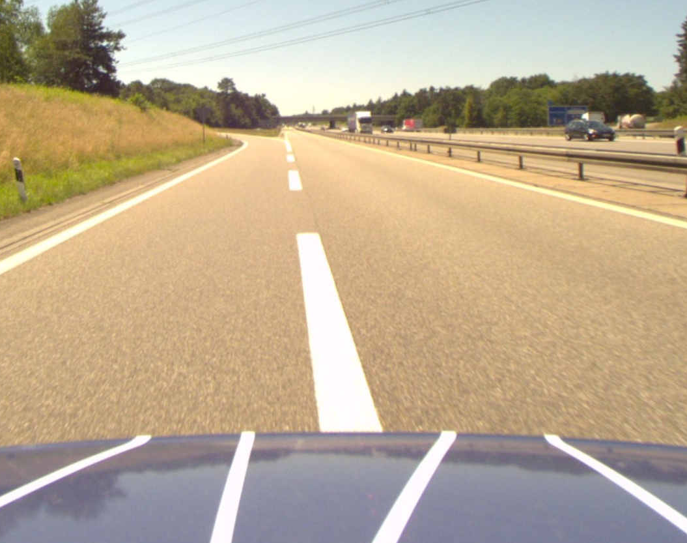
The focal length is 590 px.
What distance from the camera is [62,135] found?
20.5 metres

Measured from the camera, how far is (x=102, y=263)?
7.26 m

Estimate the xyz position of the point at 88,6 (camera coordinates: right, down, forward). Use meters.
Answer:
(-22.40, -22.66, 45.81)

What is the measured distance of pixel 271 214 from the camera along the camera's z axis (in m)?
11.2

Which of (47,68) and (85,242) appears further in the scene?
(47,68)

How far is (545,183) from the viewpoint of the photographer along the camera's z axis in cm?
1571

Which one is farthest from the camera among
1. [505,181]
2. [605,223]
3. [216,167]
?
[216,167]

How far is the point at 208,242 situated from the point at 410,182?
9094 millimetres

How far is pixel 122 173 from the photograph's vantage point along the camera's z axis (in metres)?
18.4

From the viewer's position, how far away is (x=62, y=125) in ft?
72.7

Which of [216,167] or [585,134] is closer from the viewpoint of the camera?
[216,167]

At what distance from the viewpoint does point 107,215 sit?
11.2 metres

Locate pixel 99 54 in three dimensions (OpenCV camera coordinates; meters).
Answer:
(-21.56, -18.56, 46.89)

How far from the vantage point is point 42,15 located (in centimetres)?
4759

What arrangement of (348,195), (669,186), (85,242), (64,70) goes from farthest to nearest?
1. (64,70)
2. (669,186)
3. (348,195)
4. (85,242)

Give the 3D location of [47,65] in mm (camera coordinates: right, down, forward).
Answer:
(-25686, -17152, 45530)

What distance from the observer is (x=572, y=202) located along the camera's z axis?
1235 centimetres

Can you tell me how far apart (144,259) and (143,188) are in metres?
9.25

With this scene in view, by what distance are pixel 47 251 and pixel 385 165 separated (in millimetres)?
16256

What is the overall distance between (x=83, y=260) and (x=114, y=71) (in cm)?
4782

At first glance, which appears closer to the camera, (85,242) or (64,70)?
(85,242)

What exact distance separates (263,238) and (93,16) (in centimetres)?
4917

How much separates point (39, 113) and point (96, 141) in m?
2.66
